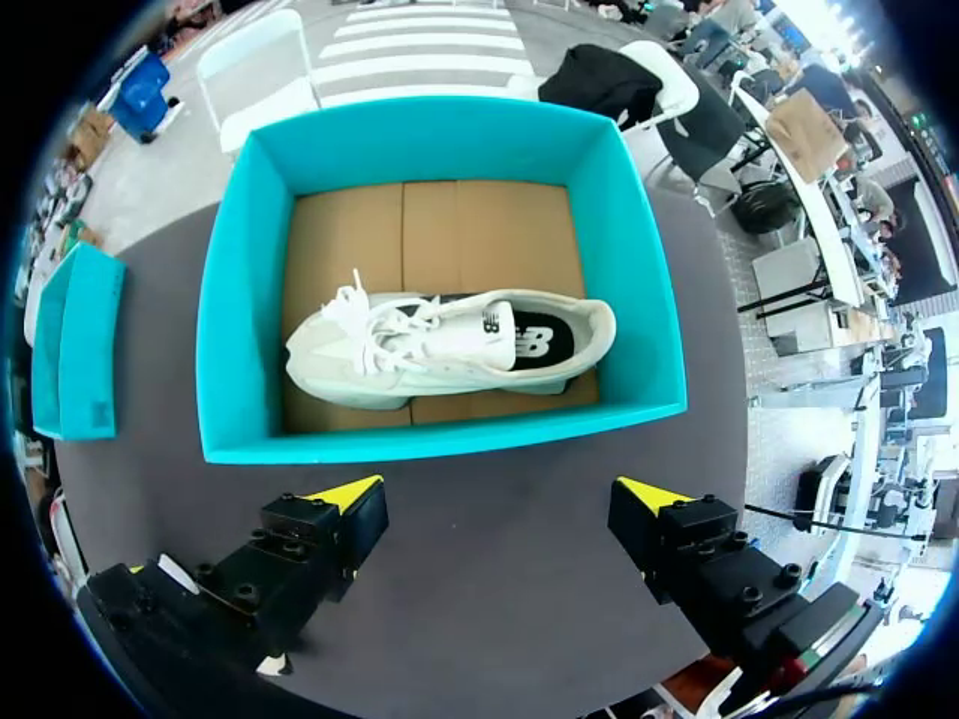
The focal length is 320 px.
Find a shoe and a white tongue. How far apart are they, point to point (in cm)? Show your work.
Shoe: at (375, 351), depth: about 22.2 cm
White tongue: at (481, 336), depth: about 22.6 cm
Gap in the image plane: about 8.0 cm
Depth gap = 22.6 - 22.2 = 0.4 cm
Total distance = sqrt(gap in the image plane^2 + depth gap^2) = sqrt(8.0^2 + 0.4^2) = 8.0 cm
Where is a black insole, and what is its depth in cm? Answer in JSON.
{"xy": [544, 337], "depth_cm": 26.9}
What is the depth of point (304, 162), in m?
0.237
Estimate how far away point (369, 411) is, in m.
0.301
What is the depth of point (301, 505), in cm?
7.0
